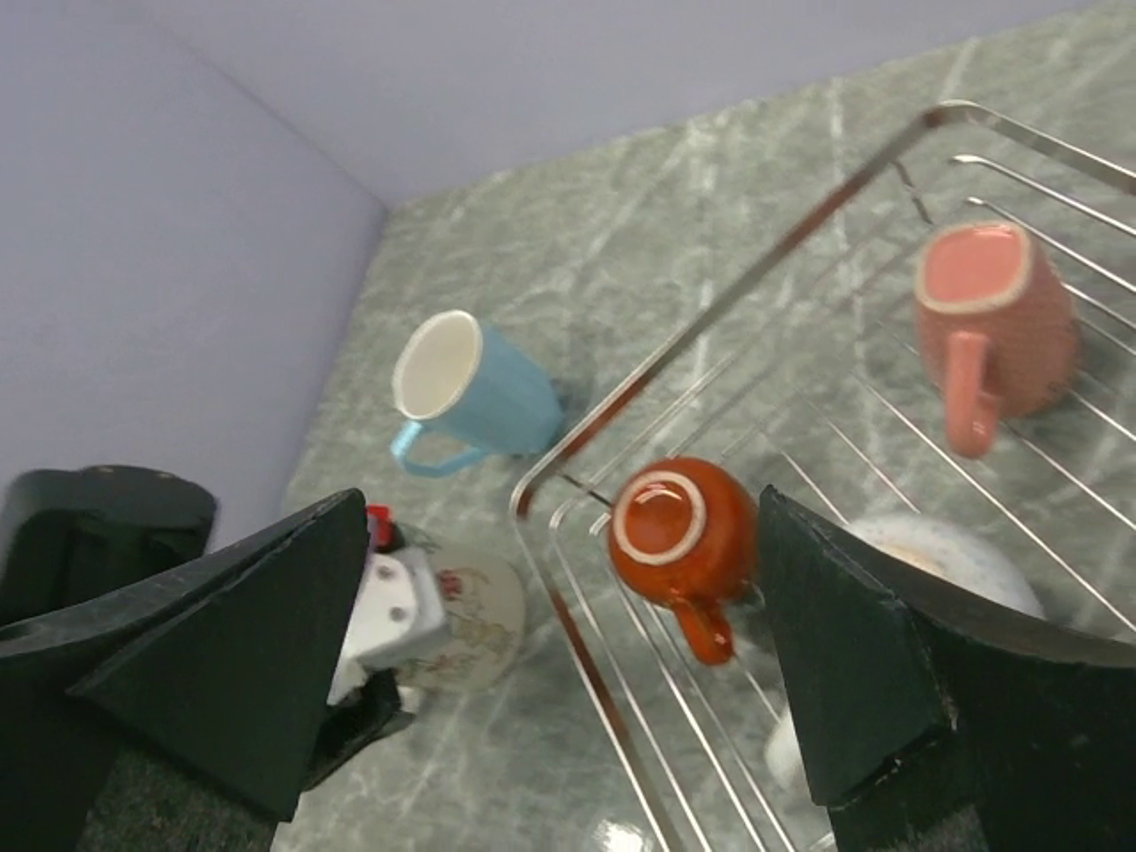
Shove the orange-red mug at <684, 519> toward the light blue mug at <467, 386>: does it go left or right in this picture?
left
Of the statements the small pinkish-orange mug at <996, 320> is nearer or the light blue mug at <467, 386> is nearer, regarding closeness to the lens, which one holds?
the small pinkish-orange mug is nearer
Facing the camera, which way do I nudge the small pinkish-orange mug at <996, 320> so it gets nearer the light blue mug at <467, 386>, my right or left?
right
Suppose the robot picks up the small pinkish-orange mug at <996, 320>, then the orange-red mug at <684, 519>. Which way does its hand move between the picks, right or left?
left
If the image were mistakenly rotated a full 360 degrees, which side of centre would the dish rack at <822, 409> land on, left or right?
right
